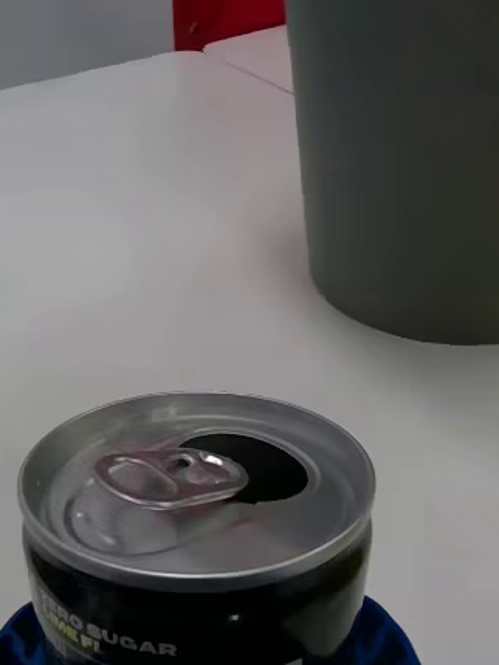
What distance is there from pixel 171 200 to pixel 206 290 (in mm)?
132

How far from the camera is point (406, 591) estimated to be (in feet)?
0.66

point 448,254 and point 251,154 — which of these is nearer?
point 448,254

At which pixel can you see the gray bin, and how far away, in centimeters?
[434,130], 25.0 centimeters

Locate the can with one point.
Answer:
[194,549]

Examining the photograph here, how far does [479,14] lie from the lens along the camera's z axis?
0.721ft

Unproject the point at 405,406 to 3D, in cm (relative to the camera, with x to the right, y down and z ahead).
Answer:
(6.9, 3.4, 27.6)

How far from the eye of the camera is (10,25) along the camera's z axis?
0.83 meters

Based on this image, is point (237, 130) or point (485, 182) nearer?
point (485, 182)

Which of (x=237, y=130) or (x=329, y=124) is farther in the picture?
(x=237, y=130)

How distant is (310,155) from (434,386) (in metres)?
0.12

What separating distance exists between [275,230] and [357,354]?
0.455 ft

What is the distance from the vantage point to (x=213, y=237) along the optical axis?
41.4 cm

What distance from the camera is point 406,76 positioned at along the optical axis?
243mm

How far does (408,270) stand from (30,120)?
500 mm

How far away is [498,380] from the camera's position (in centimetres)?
28.8

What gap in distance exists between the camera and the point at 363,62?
251mm

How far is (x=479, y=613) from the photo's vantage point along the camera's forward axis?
0.20m

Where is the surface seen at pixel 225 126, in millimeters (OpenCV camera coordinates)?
(-23, -190, 588)
